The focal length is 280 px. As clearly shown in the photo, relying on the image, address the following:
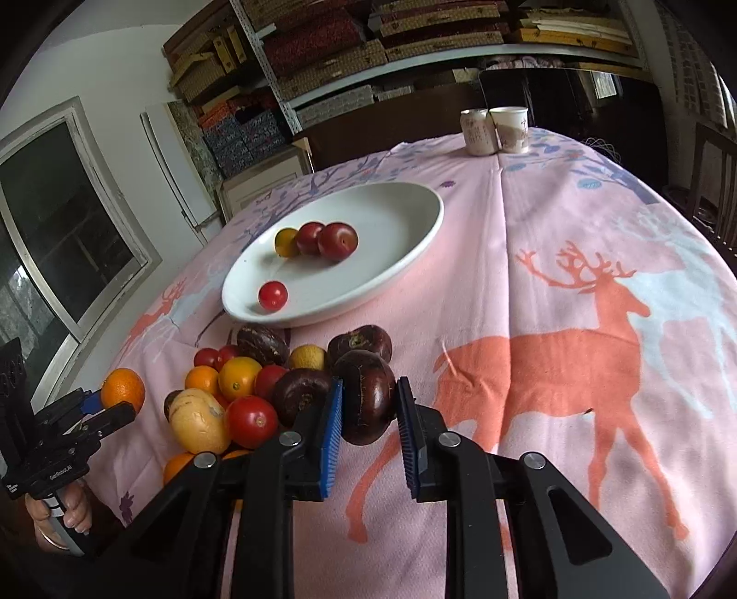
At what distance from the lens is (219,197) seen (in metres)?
1.419

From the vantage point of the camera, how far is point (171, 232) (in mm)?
1208

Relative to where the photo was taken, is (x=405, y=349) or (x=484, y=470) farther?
(x=405, y=349)

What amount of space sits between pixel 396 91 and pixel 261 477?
144.6 cm

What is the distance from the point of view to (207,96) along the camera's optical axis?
3.712 ft

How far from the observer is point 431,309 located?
0.674 feet

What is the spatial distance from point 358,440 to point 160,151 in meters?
1.763

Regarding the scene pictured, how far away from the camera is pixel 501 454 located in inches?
4.47

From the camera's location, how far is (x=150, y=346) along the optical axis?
0.332m

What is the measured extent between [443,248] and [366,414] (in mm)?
197

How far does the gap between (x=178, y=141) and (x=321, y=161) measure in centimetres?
91.5

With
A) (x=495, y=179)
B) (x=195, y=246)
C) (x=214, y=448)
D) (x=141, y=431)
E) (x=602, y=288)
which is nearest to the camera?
(x=214, y=448)

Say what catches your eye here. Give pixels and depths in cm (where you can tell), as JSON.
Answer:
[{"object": "dark brown water chestnut", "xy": [366, 396]}, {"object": "pale yellow fruit", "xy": [198, 419], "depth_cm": 12.5}]

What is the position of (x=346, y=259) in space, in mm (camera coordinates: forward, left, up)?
(296, 26, 58)

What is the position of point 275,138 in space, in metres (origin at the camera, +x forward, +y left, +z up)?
(1.283, 0.528, 0.971)

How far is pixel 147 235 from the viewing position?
1075mm

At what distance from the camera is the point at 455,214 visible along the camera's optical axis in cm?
30.2

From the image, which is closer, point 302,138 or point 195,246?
point 302,138
